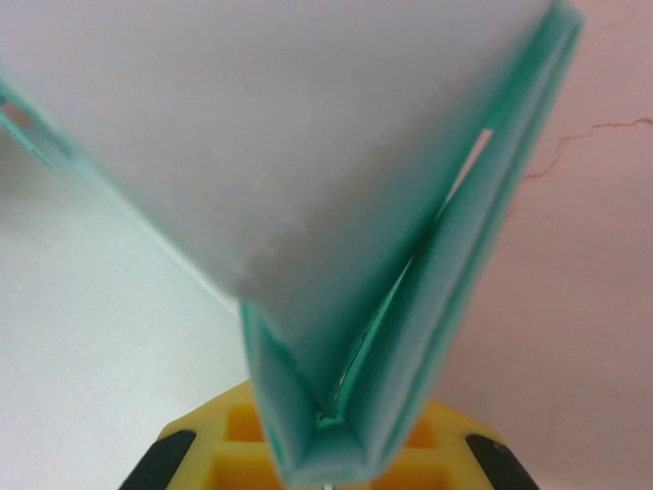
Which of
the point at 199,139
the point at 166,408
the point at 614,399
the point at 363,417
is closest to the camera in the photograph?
the point at 363,417

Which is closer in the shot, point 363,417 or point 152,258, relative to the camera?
point 363,417

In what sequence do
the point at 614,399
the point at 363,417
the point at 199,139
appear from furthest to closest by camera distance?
the point at 199,139 → the point at 614,399 → the point at 363,417

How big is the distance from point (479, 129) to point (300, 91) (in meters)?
0.071

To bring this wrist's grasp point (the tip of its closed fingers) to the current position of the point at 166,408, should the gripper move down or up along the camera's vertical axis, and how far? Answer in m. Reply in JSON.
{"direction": "down", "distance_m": 0.022}

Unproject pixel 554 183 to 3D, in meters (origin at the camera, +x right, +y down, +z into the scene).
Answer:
(0.073, -0.020, 0.127)

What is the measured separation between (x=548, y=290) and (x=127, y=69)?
0.184 meters

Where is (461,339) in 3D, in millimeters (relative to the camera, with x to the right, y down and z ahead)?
(42, 29, 123)

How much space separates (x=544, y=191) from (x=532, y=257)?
0.022 m

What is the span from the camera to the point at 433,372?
0.121 m

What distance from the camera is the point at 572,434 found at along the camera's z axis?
0.370ft

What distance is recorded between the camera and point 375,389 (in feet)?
0.263

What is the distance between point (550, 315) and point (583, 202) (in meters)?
0.037

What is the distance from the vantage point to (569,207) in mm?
124

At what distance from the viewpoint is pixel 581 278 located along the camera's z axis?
0.120 metres

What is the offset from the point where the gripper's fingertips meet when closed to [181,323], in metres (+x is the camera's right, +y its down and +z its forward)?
(-0.051, -0.006, 0.046)

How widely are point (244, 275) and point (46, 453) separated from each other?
94 mm

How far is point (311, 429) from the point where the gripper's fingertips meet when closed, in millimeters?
28

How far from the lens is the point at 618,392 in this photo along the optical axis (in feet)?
0.370

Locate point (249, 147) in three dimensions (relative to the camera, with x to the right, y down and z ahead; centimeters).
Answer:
(-2.9, -3.8, 15.6)

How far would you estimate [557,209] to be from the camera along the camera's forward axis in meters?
0.125

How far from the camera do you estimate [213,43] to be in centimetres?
17.3

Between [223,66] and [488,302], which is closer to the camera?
[488,302]

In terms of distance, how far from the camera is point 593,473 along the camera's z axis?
110 millimetres

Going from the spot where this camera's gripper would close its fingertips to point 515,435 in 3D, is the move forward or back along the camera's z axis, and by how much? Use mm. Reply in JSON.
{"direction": "forward", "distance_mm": 21}

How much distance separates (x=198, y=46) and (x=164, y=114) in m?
0.036

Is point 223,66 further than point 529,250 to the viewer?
Yes
